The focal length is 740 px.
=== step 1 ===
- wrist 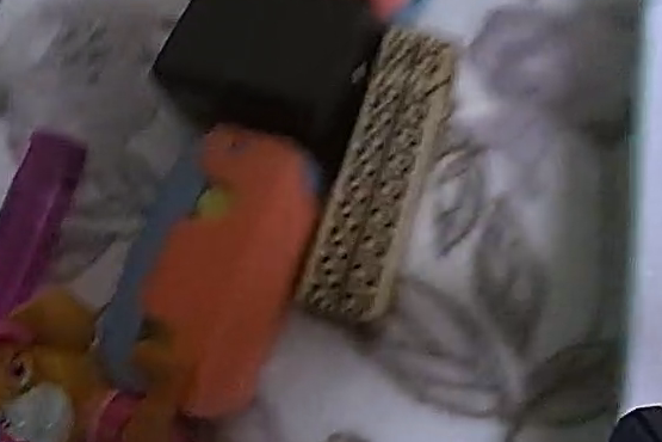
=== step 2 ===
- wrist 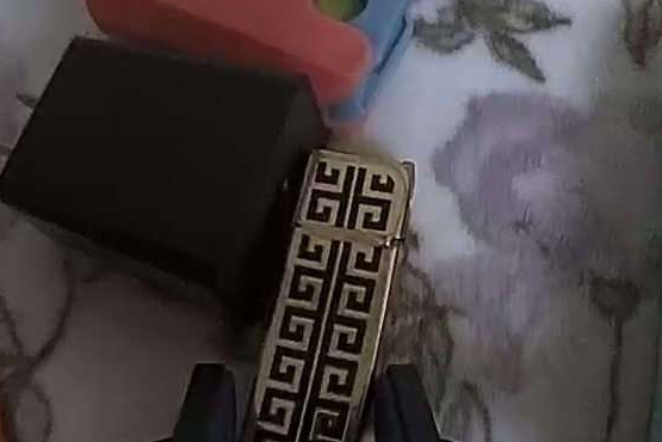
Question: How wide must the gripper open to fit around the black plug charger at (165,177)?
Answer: roughly 3.9 centimetres

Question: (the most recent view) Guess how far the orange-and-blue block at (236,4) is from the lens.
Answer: It's roughly 14.7 centimetres from the lens.

